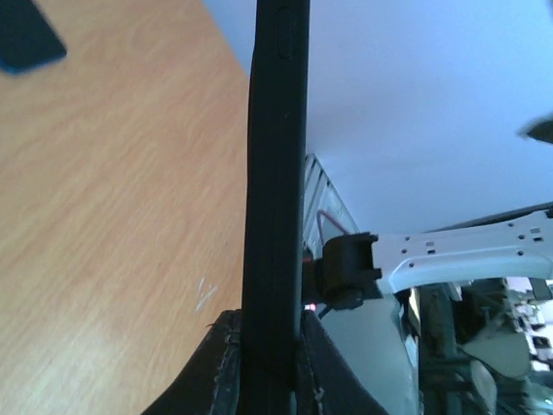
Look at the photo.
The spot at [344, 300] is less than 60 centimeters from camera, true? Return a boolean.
true

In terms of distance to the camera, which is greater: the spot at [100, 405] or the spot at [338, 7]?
the spot at [338, 7]

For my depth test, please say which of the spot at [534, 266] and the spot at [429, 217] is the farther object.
the spot at [429, 217]

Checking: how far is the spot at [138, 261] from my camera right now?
36.7 centimeters

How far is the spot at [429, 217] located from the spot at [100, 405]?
70.8 centimeters

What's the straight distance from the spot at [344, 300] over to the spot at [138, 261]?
24.5 centimeters

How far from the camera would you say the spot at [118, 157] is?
37.7 centimeters

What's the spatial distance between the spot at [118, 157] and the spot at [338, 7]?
42.4 centimeters

